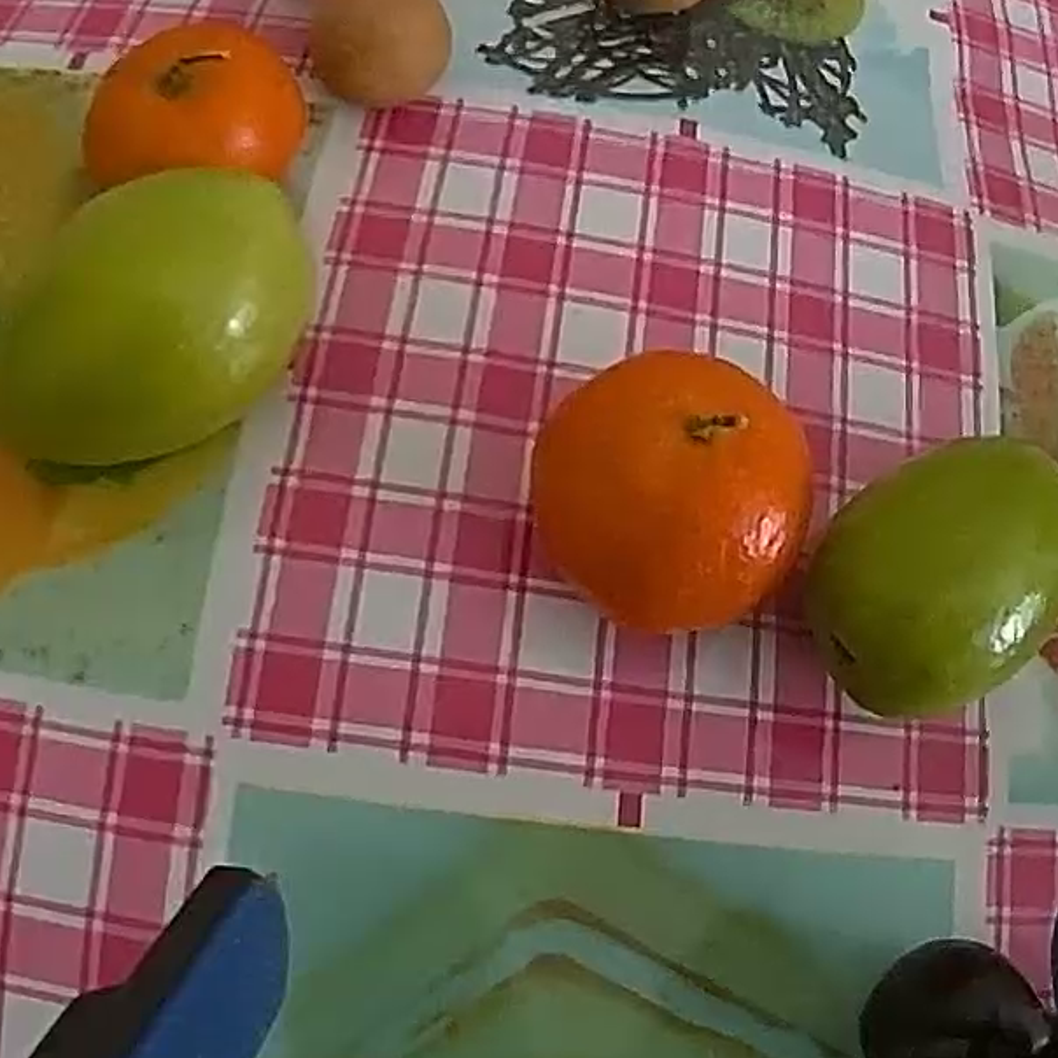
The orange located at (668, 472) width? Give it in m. Somewhere near 0.039 m.
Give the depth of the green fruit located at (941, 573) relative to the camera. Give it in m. It's roughly 0.148 m from the lens.
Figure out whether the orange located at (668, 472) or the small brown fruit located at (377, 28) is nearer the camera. The nearer one is the orange.
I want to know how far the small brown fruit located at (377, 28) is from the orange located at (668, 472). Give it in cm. Estimated: 10.1 cm.
